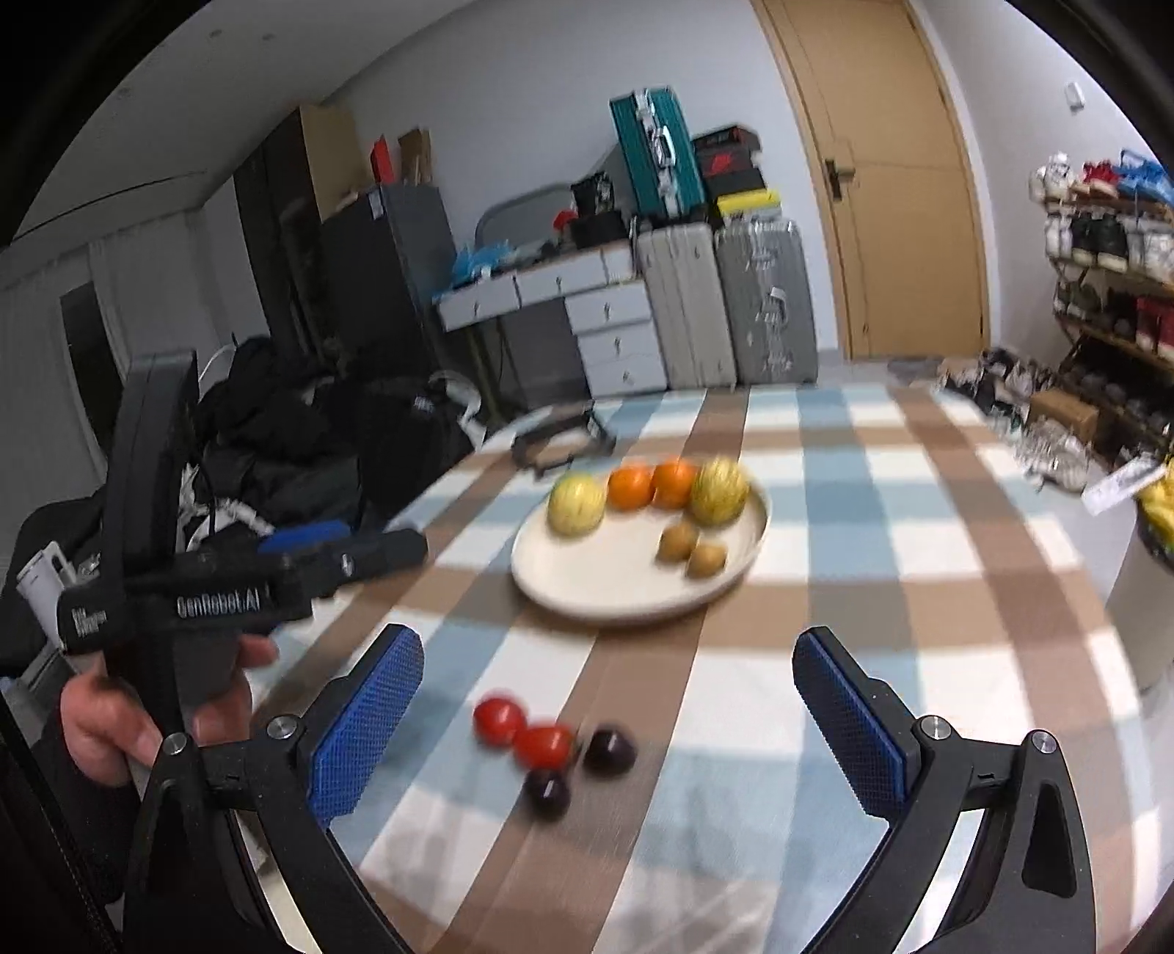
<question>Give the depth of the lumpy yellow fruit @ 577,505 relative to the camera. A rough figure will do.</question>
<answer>I'd estimate 359 mm.</answer>
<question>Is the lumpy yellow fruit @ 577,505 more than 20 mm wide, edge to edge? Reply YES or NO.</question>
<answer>YES</answer>
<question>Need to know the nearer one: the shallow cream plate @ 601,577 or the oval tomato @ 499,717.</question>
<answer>The oval tomato, I think.</answer>
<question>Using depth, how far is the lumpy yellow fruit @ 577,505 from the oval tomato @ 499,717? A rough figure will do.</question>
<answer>Best guess: 188 mm.</answer>
